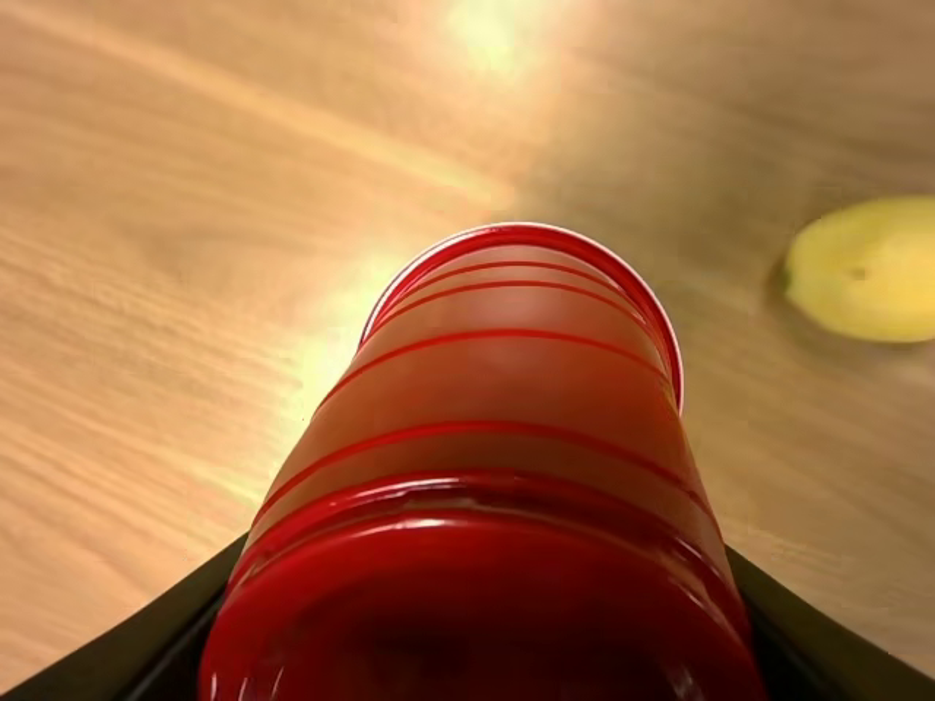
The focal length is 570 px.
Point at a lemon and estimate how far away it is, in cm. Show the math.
Pixel: (862, 263)
Opposite edges: (859, 205), (859, 338)
Apparent size = 338 - 205 = 133 px
Physical size: about 4.5 cm
Depth = focal length * physical size / apparent size = 570 * 4.5 / 133 = 19.3 cm
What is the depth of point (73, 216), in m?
0.242
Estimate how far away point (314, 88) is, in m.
0.224
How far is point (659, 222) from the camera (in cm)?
22.2
